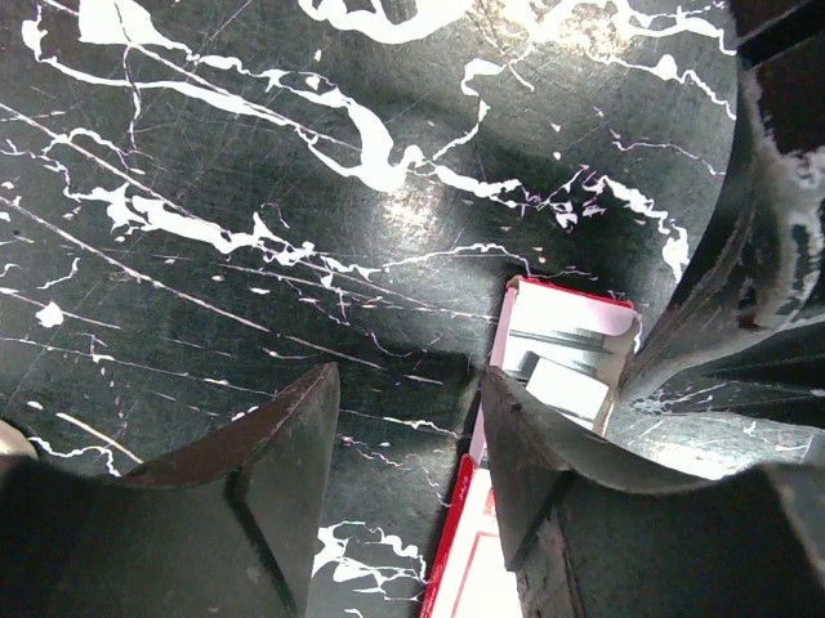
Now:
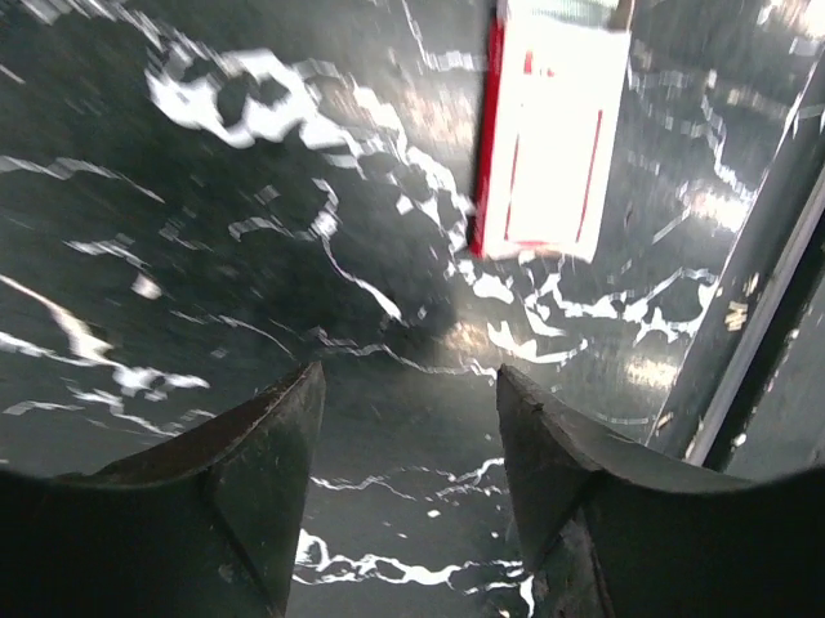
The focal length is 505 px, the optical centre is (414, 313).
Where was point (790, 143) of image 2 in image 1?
hidden
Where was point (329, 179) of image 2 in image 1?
[357, 605]
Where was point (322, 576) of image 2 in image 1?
out of view
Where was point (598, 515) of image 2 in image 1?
on the gripper
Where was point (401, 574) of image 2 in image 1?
out of view
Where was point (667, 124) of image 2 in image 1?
hidden
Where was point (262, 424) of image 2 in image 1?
on the gripper
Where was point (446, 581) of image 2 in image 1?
out of view
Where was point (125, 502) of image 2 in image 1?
on the gripper
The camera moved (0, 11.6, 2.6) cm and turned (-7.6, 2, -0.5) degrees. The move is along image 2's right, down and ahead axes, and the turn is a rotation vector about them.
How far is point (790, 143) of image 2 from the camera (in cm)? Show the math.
Same point in image 1: hidden, so can't triangulate
Depth: about 18.1 cm
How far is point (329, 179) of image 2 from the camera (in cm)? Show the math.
Same point in image 1: (357, 605)
Lens distortion: small
With the camera's turn undone = (357, 605) rotated by (7.6, -2, 0.5) degrees = (341, 522)
Shift in y = 522 - 179 = 343 px
Pixels from centre = 522 - 313 = 209 px
Depth = (focal length * move down - pixels from centre * move ahead) / shift = (505 * 11.6 - 209 * 2.6) / 343 = (5858 - 543.4) / 343 = 5314.6 / 343 = 15.5 cm
